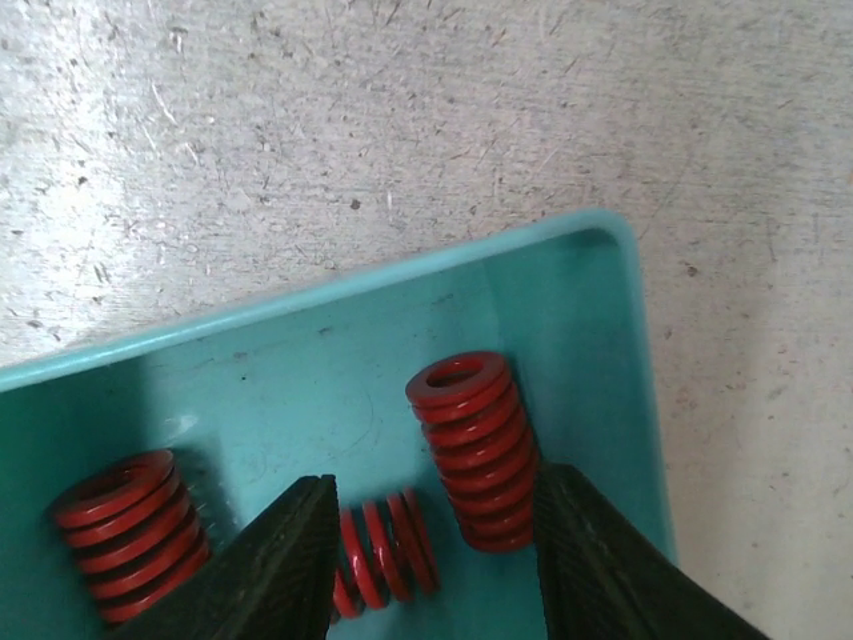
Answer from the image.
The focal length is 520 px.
The large spring seen at (467, 403) measures 1.1 inches across.
In this image, the depth of the teal tray seen at (273, 392) is roughly 5.9 inches.
A ruler laid along the large spring seen at (467, 403) would read about 2.2 inches.
The image puts the large spring seen at (467, 403) at a depth of 5.1 inches.
